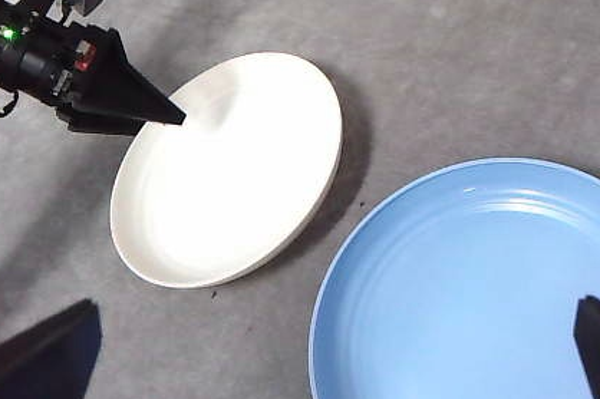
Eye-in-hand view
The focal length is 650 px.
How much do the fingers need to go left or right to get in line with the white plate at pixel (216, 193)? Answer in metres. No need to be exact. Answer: The lateral move that lines the hand up with the white plate at pixel (216, 193) is 0.09 metres to the left.
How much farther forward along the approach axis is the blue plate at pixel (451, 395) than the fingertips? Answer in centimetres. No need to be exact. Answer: To be level with the blue plate at pixel (451, 395), the gripper must still advance 17 centimetres.
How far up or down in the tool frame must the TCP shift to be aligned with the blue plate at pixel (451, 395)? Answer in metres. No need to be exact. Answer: The up/down move of the end effector in its own frame that lines it up with the blue plate at pixel (451, 395) is 0.16 metres down.
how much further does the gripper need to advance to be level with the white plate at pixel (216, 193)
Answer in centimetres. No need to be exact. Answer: Depth-wise, along the approach, the white plate at pixel (216, 193) lies in front of the fingers by 35 centimetres.
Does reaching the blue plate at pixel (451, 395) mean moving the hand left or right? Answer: Relative to the end effector, the blue plate at pixel (451, 395) falls on the right.
